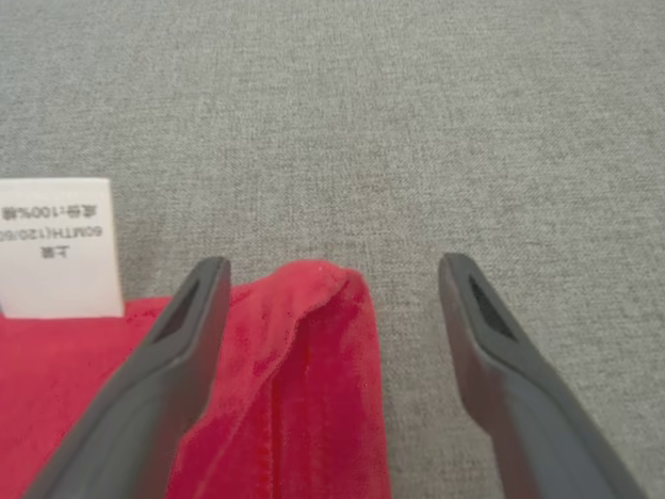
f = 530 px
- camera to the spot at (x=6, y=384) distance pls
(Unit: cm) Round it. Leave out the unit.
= 13
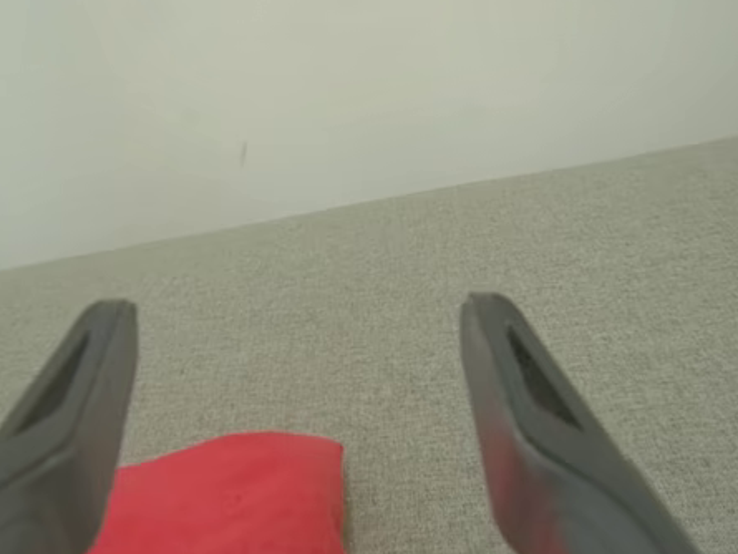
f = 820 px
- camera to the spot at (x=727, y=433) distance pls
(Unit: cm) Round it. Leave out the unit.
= 26
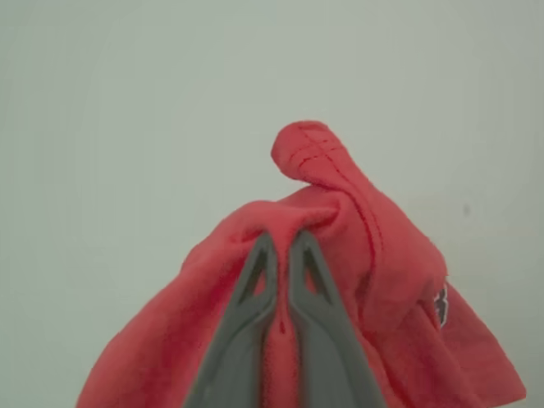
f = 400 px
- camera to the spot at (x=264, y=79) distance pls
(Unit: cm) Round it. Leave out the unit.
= 36
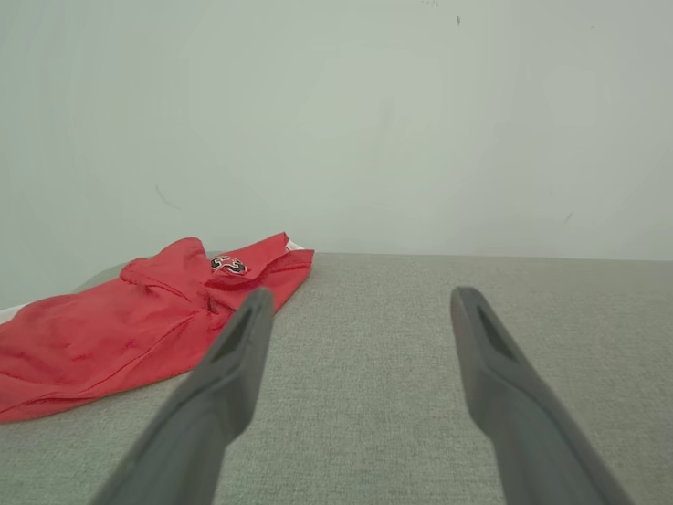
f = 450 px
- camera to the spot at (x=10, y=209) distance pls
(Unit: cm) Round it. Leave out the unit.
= 67
